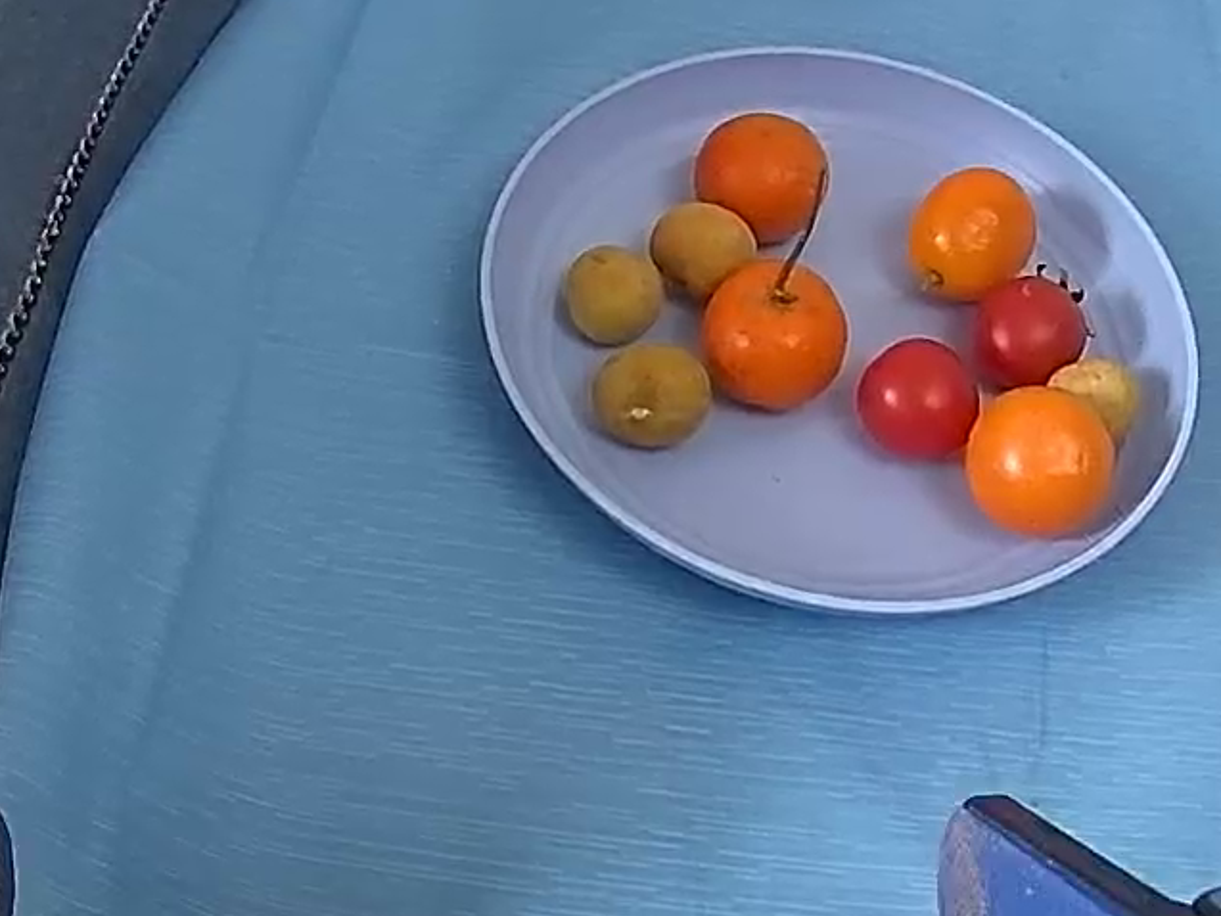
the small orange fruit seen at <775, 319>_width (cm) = 3.7
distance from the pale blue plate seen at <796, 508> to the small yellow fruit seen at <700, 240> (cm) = 7.8
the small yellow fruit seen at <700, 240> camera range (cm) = 37.6
